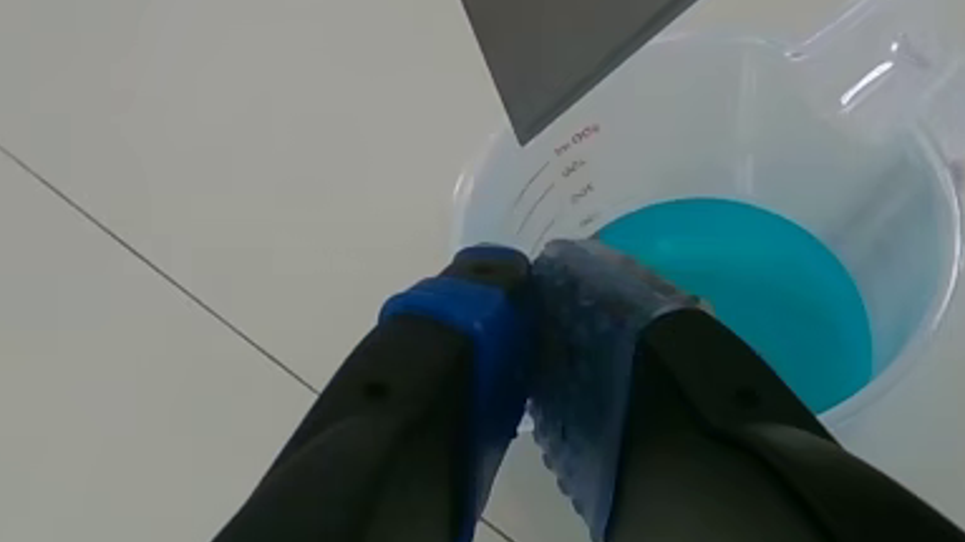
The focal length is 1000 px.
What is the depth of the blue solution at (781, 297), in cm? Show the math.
Physical size ≈ 6.6 cm
Edge pixels: (661, 202), (872, 369)
Size in pixels = √((872 - 661)² + (369 - 202)²) = 269 px
Depth = focal length × physical size / size in pixels = 1000 × 6.6 / 269 = 24.5 cm
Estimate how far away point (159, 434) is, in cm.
30.2
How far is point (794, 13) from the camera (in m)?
0.308
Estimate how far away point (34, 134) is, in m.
0.376
